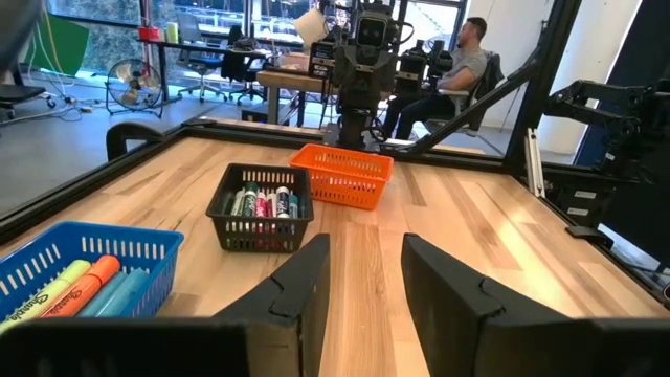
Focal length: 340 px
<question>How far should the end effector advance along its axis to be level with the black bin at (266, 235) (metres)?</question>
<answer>0.238 metres.</answer>
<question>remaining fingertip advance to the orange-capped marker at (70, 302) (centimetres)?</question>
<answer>10.7 centimetres.</answer>
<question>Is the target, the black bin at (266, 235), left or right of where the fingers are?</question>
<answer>Left.</answer>
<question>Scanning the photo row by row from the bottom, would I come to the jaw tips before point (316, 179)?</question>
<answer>Yes.</answer>
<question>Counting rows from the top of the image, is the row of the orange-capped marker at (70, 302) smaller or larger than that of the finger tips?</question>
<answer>Larger.</answer>
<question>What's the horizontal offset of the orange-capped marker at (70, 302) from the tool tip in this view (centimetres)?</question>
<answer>20.6 centimetres left.</answer>
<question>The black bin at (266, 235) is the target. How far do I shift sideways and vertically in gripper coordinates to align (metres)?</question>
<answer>0.089 metres left, 0.117 metres down.</answer>
